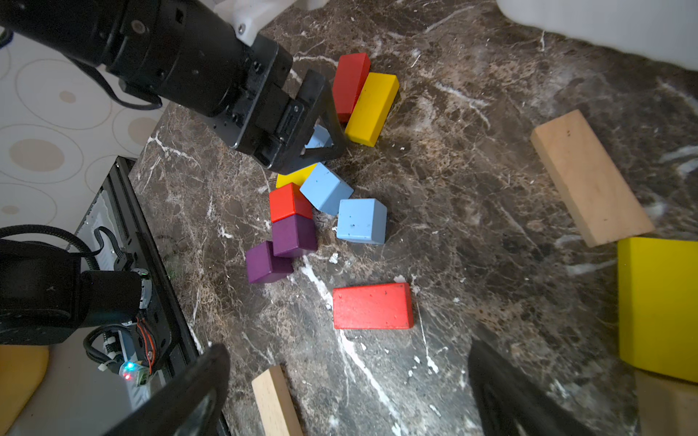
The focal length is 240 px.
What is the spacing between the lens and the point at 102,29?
0.354 feet

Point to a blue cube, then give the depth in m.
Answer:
[325,186], 0.206 m

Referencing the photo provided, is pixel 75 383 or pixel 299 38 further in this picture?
pixel 75 383

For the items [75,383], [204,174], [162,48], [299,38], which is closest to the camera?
[162,48]

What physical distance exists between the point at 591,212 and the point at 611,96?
0.08 meters

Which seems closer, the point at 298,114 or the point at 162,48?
the point at 162,48

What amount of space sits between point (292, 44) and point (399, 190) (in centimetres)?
24.0

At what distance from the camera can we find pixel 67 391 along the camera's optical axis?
39.3 cm

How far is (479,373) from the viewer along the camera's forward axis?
8.7cm

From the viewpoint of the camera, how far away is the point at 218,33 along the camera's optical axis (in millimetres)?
142

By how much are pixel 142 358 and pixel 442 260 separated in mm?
373

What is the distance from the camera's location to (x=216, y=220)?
0.31m

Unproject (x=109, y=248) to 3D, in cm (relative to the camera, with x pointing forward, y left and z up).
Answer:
(38.3, 37.4, -4.8)

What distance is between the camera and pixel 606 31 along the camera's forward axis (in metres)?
0.14

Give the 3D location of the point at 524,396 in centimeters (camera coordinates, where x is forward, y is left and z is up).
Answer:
(6.7, -4.9, -4.6)

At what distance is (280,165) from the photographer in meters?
0.17

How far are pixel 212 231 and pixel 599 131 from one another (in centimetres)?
37.2

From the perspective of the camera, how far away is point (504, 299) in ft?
0.52
